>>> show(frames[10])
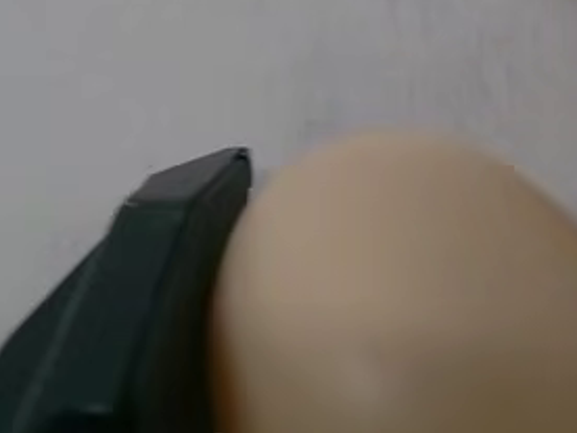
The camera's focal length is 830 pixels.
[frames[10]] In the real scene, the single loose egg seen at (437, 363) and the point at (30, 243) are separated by 5.8 cm, point to point.
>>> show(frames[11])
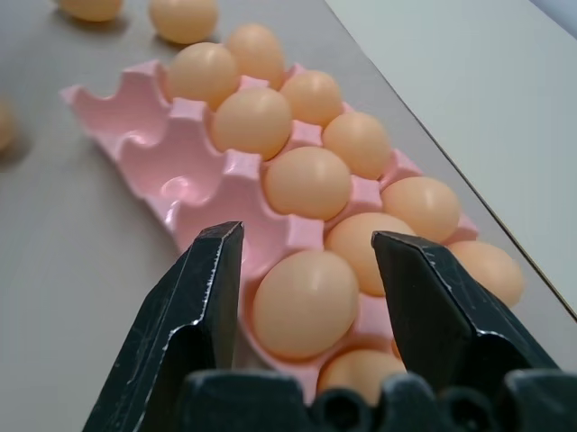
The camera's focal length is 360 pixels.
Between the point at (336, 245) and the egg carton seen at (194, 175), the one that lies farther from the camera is the egg carton seen at (194, 175).
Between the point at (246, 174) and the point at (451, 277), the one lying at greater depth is the point at (246, 174).
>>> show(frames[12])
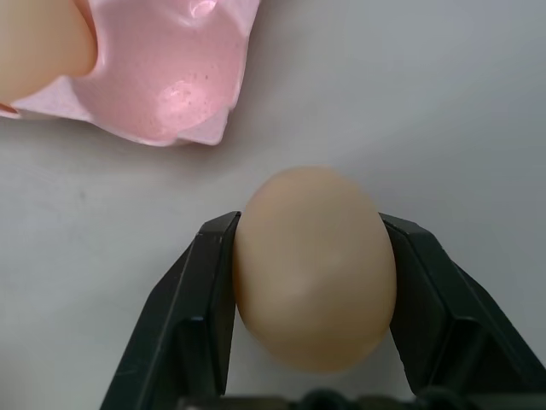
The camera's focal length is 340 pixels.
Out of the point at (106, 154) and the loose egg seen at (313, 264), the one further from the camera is the point at (106, 154).
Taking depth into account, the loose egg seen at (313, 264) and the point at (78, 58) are 9.0 cm apart.
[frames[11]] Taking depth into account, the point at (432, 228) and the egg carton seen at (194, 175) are 12.4 cm apart.
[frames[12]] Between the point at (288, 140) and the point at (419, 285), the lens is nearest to the point at (419, 285).
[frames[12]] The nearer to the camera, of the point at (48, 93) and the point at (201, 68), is the point at (48, 93).
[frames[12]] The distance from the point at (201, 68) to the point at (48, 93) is 4.6 cm.
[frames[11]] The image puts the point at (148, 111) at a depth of 19.9 cm.
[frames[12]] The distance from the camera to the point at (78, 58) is 9.7 cm.
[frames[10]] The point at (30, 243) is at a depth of 10.6 cm.
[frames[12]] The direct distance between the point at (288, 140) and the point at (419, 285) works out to 6.4 cm.
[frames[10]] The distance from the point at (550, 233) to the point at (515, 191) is 0.6 cm.
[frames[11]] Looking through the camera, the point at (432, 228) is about 17.6 cm away.
